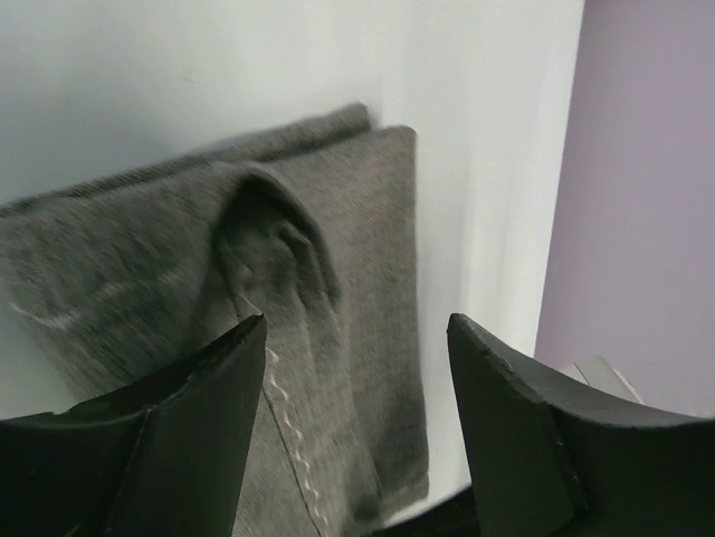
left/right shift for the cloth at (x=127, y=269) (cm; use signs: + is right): -6.1
